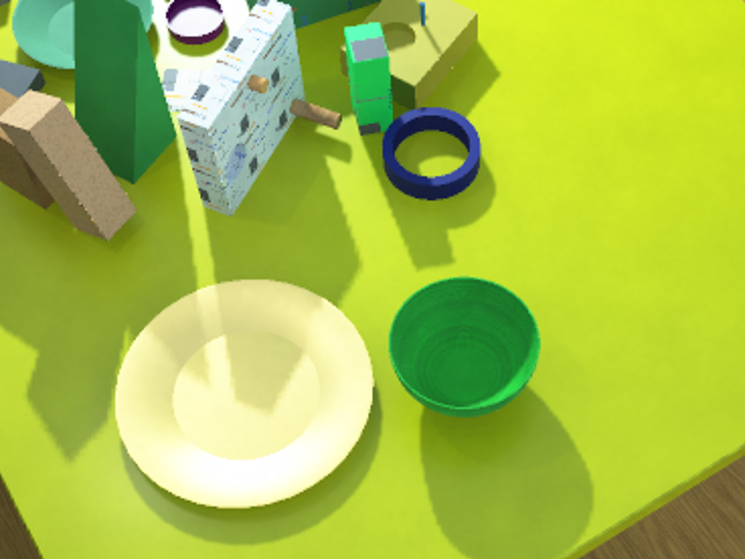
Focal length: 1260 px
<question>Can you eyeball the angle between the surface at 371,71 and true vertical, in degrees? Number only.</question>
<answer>1</answer>
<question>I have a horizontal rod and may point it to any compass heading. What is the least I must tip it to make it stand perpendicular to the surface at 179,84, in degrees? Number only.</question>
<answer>90</answer>
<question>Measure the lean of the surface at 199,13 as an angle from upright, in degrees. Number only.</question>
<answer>90</answer>
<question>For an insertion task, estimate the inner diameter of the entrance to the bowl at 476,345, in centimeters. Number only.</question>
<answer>12.7</answer>
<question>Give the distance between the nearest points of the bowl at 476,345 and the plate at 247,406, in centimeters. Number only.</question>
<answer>3.0</answer>
